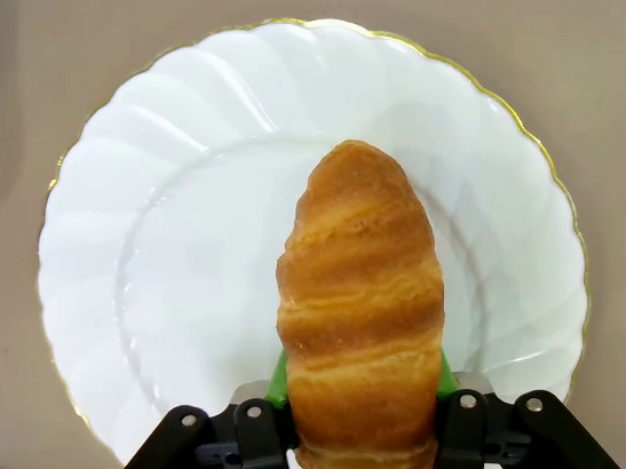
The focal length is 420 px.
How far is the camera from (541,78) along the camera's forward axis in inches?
5.08

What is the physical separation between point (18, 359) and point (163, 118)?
0.164m

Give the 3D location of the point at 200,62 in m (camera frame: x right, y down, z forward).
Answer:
(-0.038, -0.058, 0.129)

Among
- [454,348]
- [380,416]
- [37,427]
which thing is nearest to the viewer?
[380,416]

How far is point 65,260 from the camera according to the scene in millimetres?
152

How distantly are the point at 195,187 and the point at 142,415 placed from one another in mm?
107

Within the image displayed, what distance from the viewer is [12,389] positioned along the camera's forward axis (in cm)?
19.0

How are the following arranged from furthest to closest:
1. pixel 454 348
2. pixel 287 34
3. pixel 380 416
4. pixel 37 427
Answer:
pixel 37 427
pixel 454 348
pixel 287 34
pixel 380 416

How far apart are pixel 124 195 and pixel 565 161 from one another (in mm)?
166

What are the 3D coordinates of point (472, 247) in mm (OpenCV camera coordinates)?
(54, 4, 135)

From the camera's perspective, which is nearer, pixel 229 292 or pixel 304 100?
pixel 304 100

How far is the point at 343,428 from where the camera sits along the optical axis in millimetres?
104

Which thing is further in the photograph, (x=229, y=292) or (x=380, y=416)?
(x=229, y=292)

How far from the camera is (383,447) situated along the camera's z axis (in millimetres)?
103

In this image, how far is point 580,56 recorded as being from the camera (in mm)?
125

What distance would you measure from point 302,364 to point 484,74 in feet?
0.376

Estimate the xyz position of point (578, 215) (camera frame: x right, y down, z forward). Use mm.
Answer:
(101, -8, 136)

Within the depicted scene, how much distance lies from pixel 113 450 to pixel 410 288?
0.163 m

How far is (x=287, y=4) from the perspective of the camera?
0.444 ft

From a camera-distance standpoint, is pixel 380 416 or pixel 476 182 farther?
pixel 476 182

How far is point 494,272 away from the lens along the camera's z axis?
13.5cm

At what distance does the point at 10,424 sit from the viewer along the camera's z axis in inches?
7.80

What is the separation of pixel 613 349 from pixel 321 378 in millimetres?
135
